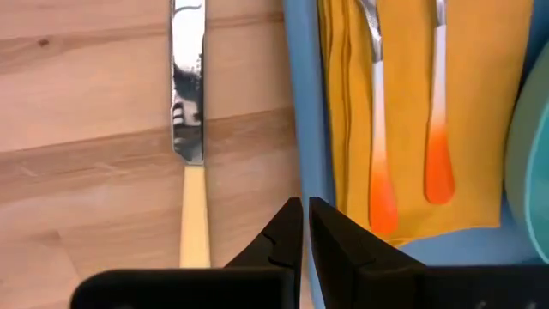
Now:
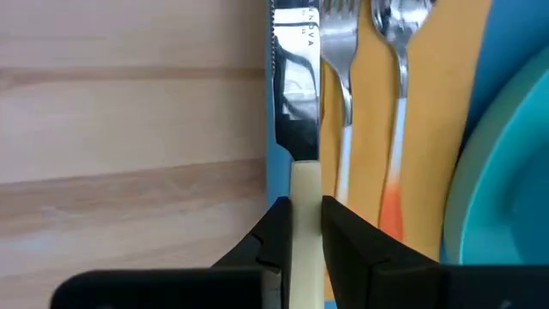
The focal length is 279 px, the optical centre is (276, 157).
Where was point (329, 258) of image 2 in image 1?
on the gripper
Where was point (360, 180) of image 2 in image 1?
[400, 125]
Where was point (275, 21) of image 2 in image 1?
out of view
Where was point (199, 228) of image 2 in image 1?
[237, 182]
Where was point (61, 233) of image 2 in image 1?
[114, 188]
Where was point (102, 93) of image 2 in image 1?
[135, 50]
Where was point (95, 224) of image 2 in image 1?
[142, 179]
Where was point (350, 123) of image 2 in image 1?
[380, 59]
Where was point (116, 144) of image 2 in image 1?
[152, 100]
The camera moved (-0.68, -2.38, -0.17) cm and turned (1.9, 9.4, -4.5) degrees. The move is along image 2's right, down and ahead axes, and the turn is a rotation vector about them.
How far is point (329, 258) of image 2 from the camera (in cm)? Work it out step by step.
Same point in image 1: it moves with the camera, so can't triangulate
Depth by eye ≈ 8.9 cm
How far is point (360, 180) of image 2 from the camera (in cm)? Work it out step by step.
Same point in image 1: (400, 125)
Lens distortion: small
With the camera's turn undone = (400, 125) rotated by (-1.9, -9.4, 4.5) degrees = (350, 143)
Shift in y = 143 - 180 = -37 px
Pixels from centre = 143 - 157 = -14 px
Depth = (focal length · move down - pixels from centre · move ahead) / shift = (279 · (-2.38) - (-14) · (-0.17)) / (-37) = (-664.02 - 2.38) / (-37) = -666.4 / (-37) = 18.0 cm
